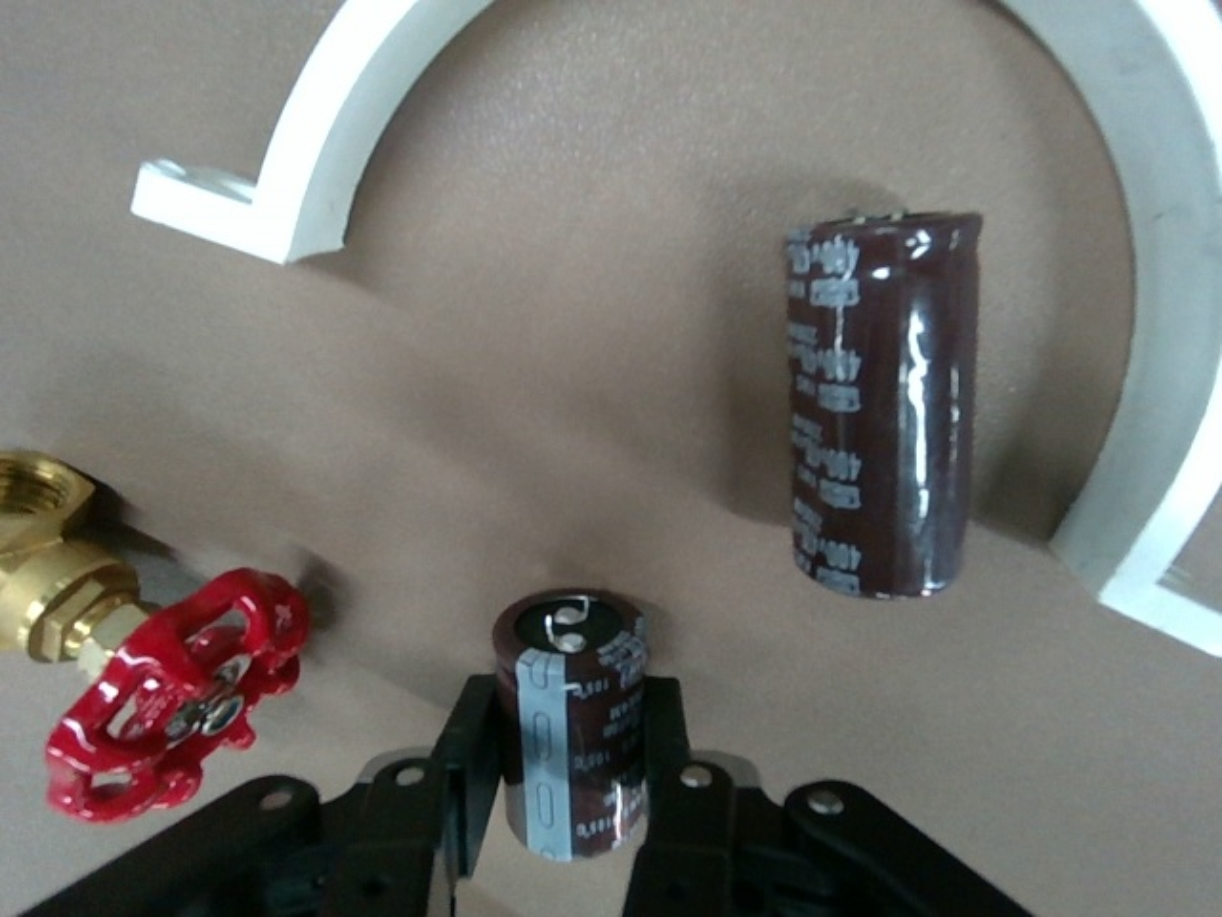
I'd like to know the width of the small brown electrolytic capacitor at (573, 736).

around 2.7 cm

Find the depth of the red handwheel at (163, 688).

around 12.2 cm

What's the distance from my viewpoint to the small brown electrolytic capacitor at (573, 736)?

around 13.9 cm

